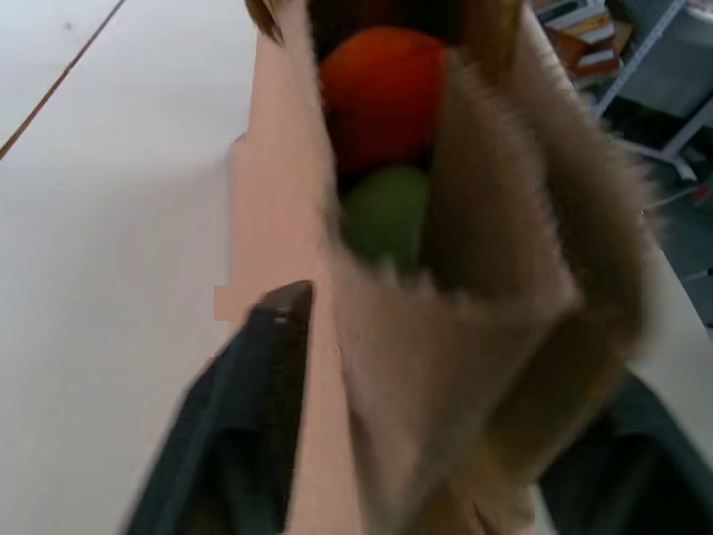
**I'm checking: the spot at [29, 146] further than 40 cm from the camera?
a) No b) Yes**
a)

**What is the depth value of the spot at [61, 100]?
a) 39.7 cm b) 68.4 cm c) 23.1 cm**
c)

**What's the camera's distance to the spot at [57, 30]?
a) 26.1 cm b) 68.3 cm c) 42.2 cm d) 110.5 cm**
a)

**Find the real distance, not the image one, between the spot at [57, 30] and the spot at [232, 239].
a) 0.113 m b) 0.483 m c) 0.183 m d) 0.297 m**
c)

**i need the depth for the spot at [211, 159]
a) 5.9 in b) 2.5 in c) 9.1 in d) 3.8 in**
c)

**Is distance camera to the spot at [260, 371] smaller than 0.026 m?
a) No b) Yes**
a)

